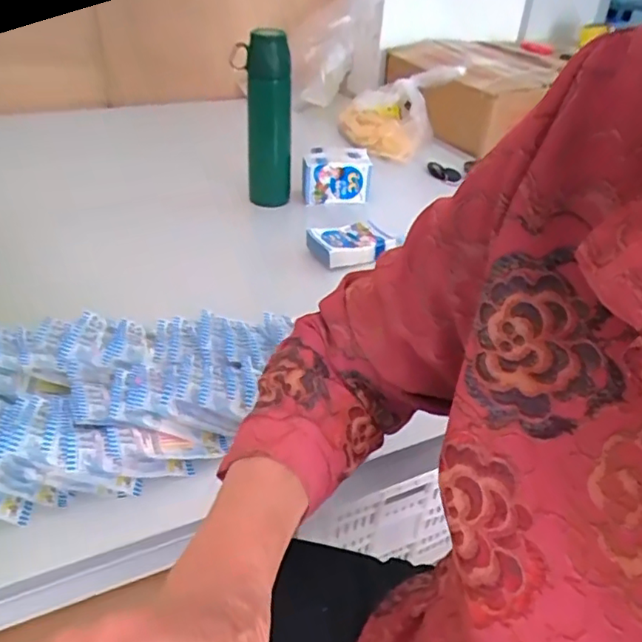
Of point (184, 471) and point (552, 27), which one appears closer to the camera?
point (184, 471)

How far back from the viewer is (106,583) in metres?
0.455

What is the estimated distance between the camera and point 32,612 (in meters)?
0.435

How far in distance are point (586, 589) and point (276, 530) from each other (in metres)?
0.135

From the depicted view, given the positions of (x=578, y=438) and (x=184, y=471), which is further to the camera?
(x=184, y=471)

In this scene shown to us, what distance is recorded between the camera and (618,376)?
0.745 feet

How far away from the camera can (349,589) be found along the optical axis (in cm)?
56.6

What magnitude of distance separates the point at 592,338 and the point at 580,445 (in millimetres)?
45

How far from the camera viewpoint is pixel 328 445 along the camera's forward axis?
1.119 feet

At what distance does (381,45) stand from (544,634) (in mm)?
1535

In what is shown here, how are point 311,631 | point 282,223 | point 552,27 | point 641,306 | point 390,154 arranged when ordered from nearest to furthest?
point 641,306 < point 311,631 < point 282,223 < point 390,154 < point 552,27

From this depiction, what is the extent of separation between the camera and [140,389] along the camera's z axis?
50.3 centimetres

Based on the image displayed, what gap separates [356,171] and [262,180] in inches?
6.60

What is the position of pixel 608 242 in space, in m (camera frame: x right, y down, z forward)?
(0.109, -0.030, 0.219)

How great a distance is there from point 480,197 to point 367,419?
0.539ft

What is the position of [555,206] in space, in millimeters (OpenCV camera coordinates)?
(96, -47, 237)

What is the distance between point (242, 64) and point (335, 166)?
247 mm

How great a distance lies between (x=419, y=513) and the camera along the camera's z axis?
1.082m

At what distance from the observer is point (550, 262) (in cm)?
24.2

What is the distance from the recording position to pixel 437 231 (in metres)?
0.306

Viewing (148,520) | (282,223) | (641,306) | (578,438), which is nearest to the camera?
(641,306)

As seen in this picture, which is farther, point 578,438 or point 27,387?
point 27,387

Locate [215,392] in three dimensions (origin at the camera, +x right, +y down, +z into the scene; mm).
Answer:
(-93, 63, 511)
